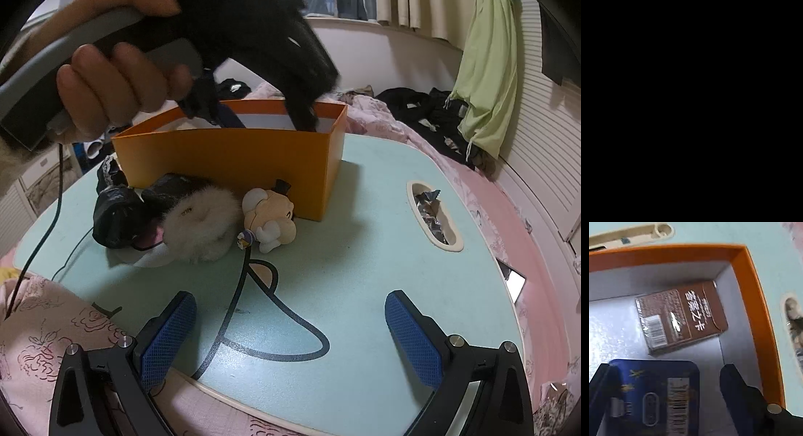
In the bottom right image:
Prompt: How about the brown carton at (684,319), does it exceed 2 cm across?
A. Yes
B. No
Response: A

Prompt: how long is the thing, the brown carton at (684,319)
A. 3 cm
B. 6 cm
Response: B

Prompt: Tell me the distance from the viewpoint to the brown carton at (684,319).
A. 32 cm
B. 7 cm
C. 15 cm
Response: C

Prompt: how far away is the dark blue tin at (657,406) from the camera in this shot
A. 14 cm
B. 64 cm
C. 30 cm
Response: A

